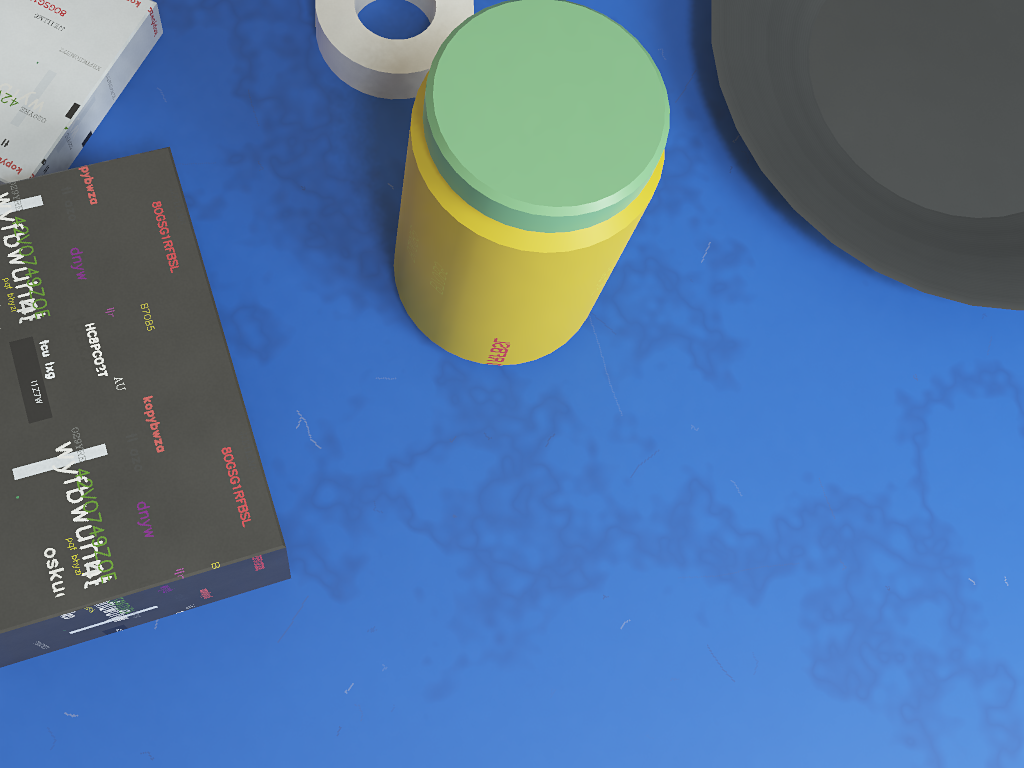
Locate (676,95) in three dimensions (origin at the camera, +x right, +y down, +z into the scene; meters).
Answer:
(0.068, -0.119, 0.523)

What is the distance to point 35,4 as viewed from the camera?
0.47 metres

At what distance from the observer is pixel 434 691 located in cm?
43.6

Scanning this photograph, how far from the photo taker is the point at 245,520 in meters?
0.39

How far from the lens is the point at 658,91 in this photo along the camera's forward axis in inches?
14.64

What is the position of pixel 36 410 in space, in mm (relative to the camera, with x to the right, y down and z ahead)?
(-145, 8, 388)

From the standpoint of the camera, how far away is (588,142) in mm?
363

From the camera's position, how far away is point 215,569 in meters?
0.38

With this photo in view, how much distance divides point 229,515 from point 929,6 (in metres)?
0.37

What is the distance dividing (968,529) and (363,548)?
8.97 inches

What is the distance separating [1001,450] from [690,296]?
0.14m

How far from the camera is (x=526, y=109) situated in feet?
1.19

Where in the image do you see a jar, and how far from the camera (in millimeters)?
[525, 176], 357 millimeters

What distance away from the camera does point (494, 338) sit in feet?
1.45

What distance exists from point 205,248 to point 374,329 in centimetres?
7.0

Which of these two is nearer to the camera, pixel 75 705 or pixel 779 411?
pixel 75 705

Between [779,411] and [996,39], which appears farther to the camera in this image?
[996,39]
